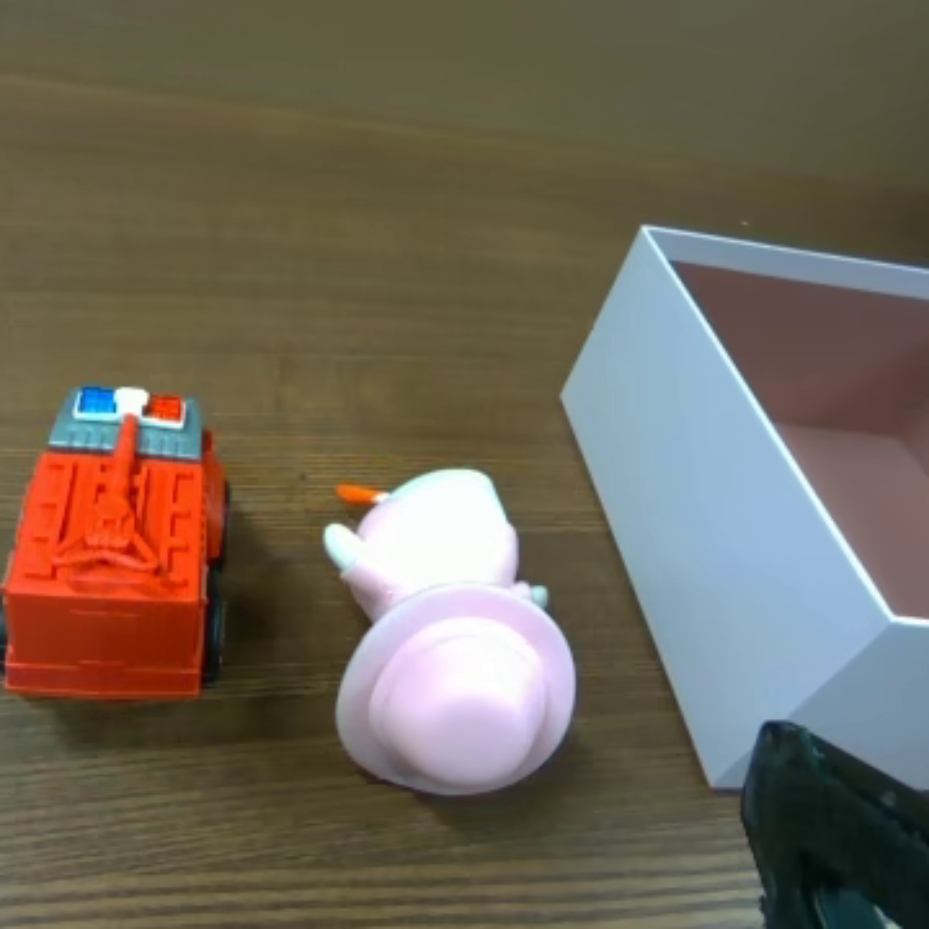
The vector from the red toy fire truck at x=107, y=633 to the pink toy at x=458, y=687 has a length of 8.9 cm.
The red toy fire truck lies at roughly 20.3 cm from the camera.
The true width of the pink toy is 5.2 cm.
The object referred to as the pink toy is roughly 9.9 cm long.
